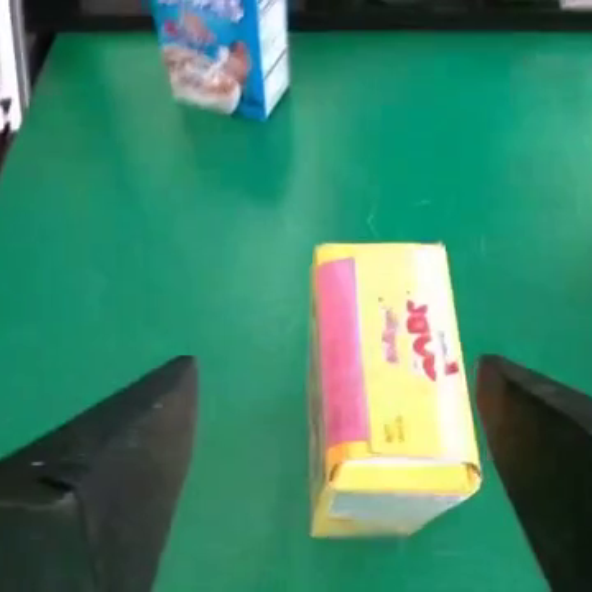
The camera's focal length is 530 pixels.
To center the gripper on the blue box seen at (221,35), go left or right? Left.
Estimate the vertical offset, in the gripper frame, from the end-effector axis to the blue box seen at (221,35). Up 8.8 cm.
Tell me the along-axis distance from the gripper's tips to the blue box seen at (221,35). 25.7 cm.
